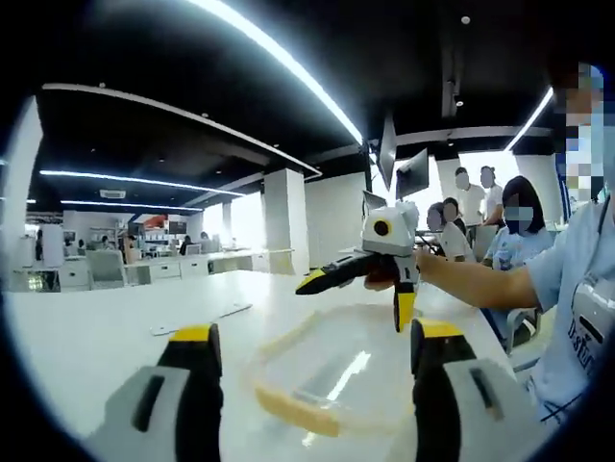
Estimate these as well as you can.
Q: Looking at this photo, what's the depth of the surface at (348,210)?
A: 5.18 m.
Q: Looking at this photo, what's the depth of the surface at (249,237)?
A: 5.88 m.
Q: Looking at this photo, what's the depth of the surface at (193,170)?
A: 4.23 m.
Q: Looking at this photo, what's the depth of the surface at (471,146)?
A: 3.46 m.
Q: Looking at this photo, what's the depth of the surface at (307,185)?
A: 5.81 m.
